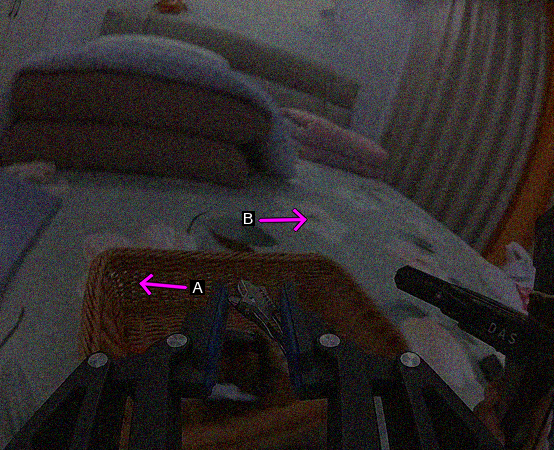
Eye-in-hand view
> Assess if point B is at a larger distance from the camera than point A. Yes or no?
Yes.
